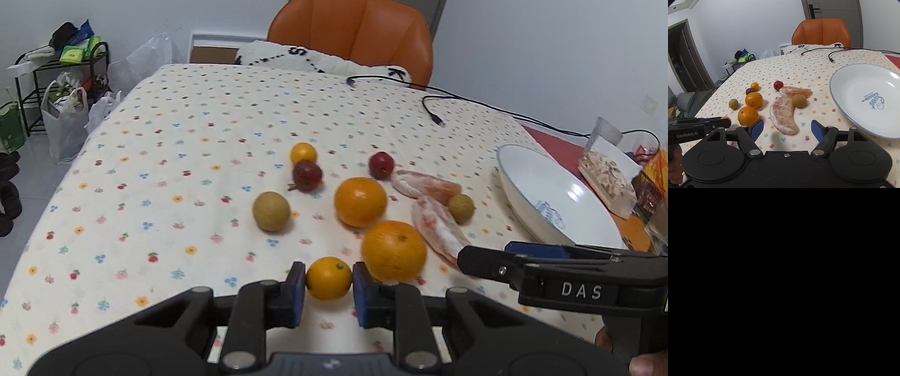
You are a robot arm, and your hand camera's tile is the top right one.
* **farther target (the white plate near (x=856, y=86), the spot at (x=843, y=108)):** white plate near (x=856, y=86)
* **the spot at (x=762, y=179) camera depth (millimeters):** 36
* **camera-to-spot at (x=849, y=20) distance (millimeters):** 1108
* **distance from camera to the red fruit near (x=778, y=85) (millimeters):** 263
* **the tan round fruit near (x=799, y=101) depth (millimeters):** 200
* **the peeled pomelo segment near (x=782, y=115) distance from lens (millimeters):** 185
